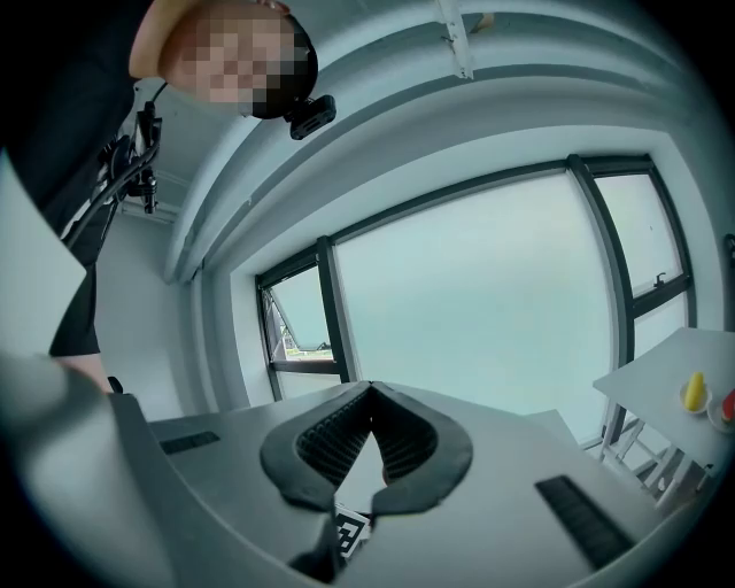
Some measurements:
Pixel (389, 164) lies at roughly 25.4 in from the camera.
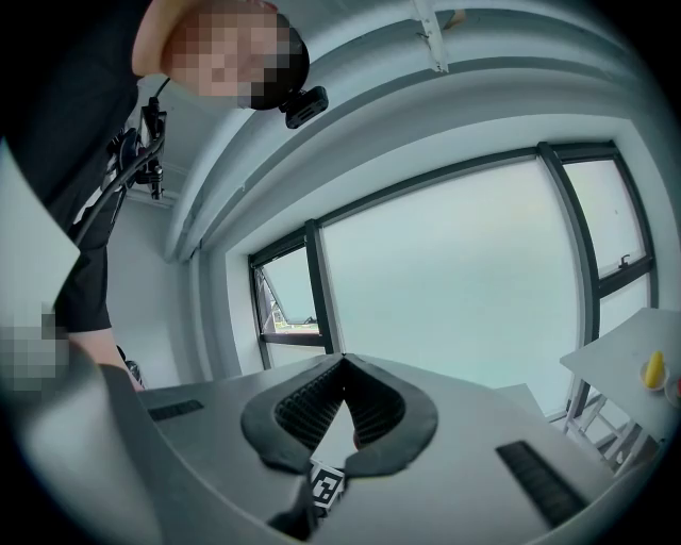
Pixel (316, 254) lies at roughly 43.9 in from the camera.
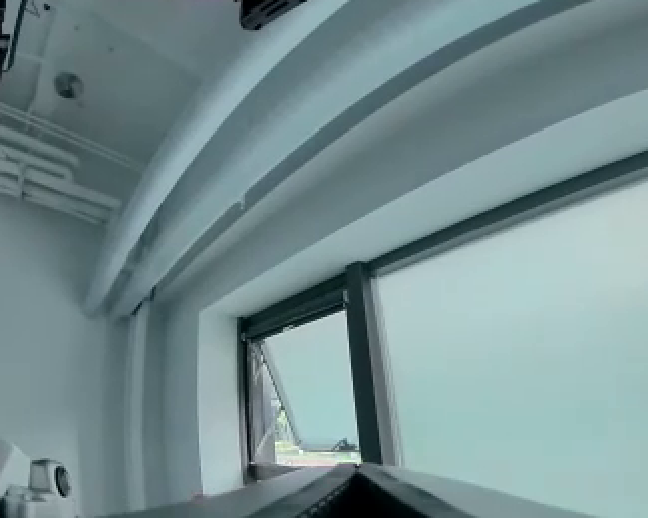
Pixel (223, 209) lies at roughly 45.8 in from the camera.
